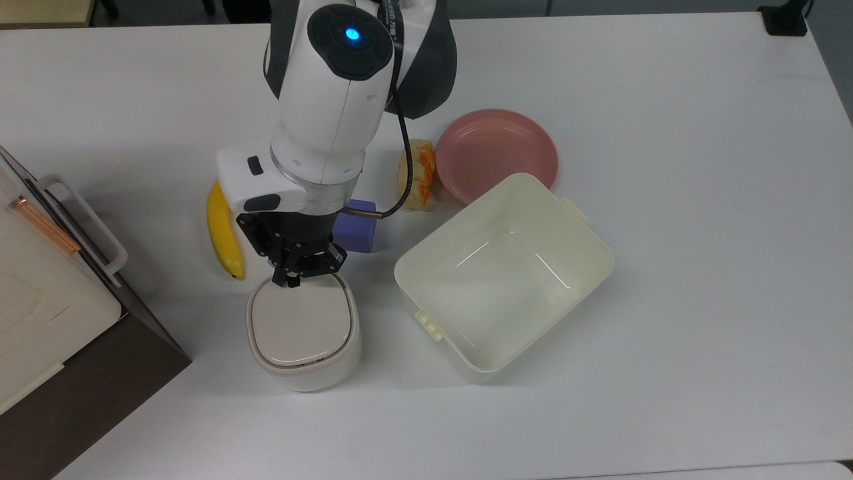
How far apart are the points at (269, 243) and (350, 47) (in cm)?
30.6
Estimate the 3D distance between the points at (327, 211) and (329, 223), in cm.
3.9
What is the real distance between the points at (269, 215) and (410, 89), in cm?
18.9
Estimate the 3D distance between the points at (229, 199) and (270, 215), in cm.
7.4
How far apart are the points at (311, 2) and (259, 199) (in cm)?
17.7
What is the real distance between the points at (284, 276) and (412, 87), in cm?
28.2
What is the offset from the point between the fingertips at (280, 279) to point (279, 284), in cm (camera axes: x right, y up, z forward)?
0.1, -0.6, -1.1
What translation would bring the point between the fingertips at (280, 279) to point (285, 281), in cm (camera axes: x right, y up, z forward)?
0.9, -0.2, -1.3
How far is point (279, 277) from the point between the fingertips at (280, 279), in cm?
2.1
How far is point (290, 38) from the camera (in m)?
0.506
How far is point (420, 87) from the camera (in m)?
0.563
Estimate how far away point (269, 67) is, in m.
0.522
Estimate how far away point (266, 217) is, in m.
0.609
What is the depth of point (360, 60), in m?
0.454
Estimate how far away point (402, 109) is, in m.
0.591
